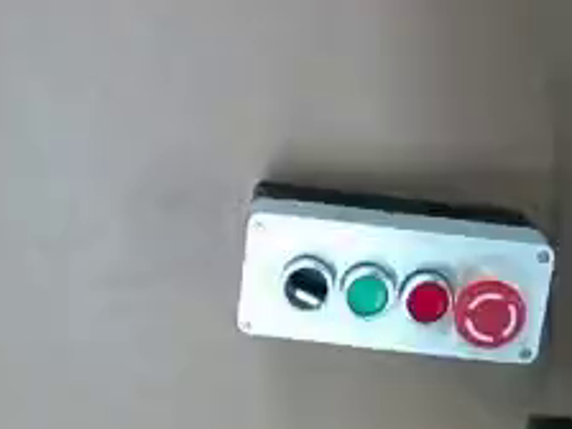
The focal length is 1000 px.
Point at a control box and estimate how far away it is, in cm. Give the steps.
Pixel: (397, 274)
Edge pixels: (244, 256), (551, 293)
Apparent size = sqrt((551 - 244)**2 + (293 - 256)**2) = 309 px
Real size ~ 17.1 cm
Distance = focal length * real size / apparent size = 1000 * 17.1 / 309 = 55.3 cm
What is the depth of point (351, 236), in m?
0.545
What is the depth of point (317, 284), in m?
0.539
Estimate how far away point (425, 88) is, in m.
0.597
